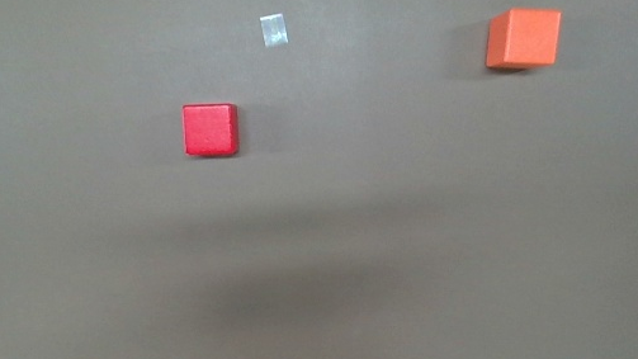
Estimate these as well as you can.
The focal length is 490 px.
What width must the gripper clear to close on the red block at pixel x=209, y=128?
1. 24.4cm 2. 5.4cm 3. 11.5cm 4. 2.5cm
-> 2.
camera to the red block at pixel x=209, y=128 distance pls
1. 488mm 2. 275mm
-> 1.
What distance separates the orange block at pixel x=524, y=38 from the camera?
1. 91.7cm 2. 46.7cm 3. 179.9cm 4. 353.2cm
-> 2.
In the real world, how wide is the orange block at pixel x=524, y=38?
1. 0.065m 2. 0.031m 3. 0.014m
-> 1.
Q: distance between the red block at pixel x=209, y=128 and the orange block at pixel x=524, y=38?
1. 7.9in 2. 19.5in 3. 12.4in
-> 3.
